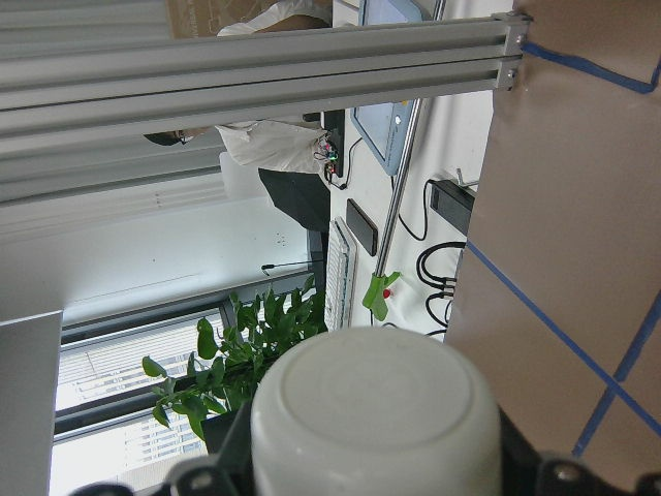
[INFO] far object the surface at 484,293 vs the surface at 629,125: surface at 484,293
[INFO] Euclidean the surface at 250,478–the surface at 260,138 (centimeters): 142
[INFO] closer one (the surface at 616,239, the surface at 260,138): surface at 616,239
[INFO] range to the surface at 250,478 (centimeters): 12
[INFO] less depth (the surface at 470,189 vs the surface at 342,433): surface at 342,433
